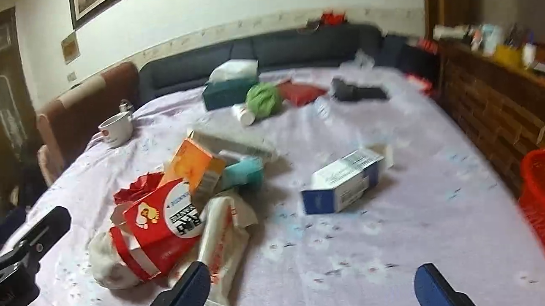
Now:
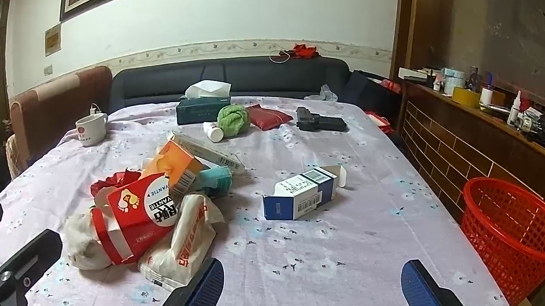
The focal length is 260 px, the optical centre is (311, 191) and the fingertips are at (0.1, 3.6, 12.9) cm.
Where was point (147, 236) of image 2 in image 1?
[172, 250]
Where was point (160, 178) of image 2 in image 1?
[179, 185]
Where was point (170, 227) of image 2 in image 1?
[196, 238]
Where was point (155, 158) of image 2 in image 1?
[173, 160]
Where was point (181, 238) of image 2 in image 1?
[209, 249]
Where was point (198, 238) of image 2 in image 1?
[229, 246]
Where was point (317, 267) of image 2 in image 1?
[365, 272]
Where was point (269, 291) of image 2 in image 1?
[311, 305]
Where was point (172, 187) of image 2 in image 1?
[193, 192]
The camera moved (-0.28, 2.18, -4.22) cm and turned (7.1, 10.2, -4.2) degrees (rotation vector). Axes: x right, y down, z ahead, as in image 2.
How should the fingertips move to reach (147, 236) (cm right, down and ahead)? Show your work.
Same point in image 1: (172, 250)
Lens distortion: too large to triangulate
Estimated depth ~ 20.9 cm
Right of the camera ~ -15.7 cm
Down from the camera ~ 4.3 cm
From the fingertips = (right, down, depth) - fingertips = (-15.7, 4.3, 20.9) - (0.1, 3.6, 12.9) = (-15.8, 0.7, 8.0) cm
Would closing now pinch that exact spot? no
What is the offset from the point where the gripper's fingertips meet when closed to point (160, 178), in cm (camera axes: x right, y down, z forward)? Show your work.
Same point in image 1: (179, 185)
Lens distortion: too large to triangulate
Estimated depth ~ 22.9 cm
Right of the camera ~ -15.1 cm
Down from the camera ~ -1.2 cm
From the fingertips = (right, down, depth) - fingertips = (-15.1, -1.2, 22.9) - (0.1, 3.6, 12.9) = (-15.2, -4.8, 10.0) cm
Would closing now pinch that exact spot? no
